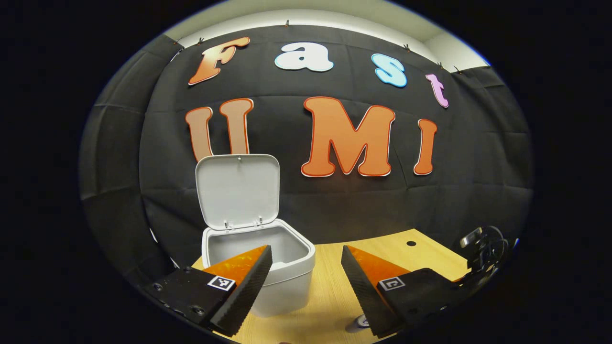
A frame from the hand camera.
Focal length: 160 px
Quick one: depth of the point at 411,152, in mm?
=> 577 millimeters
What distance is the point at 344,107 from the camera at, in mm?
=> 485 millimeters
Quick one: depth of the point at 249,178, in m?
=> 0.352 meters
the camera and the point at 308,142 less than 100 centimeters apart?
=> Yes
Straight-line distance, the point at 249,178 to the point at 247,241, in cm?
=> 20.4 centimeters
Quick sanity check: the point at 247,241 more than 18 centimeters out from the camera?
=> Yes
